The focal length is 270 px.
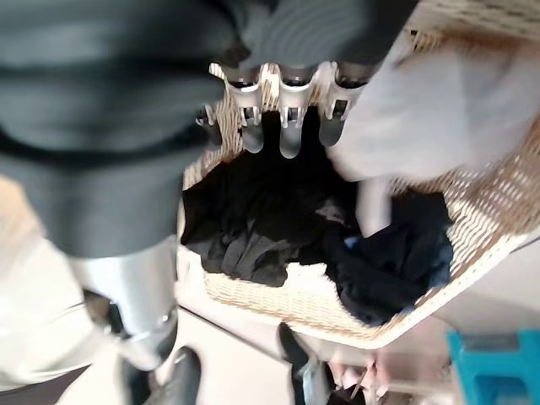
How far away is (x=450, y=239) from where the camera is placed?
1.198ft

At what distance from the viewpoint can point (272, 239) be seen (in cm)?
37.5

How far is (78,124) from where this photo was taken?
5.1 cm

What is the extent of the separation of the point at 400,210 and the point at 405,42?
18.7 centimetres

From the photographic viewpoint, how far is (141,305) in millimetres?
85

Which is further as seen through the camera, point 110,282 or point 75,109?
point 110,282

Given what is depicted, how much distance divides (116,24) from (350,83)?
0.089m

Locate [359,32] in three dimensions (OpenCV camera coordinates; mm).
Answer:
(26, -46, 67)

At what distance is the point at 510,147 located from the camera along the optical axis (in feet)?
0.959

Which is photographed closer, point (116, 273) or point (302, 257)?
point (116, 273)

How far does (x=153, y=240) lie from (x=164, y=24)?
0.051 meters

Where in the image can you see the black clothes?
(261,219)

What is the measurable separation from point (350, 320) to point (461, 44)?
460 millimetres

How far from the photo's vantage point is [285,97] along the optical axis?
133mm

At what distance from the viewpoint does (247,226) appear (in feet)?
1.218

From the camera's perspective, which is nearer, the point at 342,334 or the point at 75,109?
the point at 75,109

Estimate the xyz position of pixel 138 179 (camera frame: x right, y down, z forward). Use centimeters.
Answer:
(-2.7, -0.8, 6.1)

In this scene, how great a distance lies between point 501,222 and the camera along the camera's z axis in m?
0.307
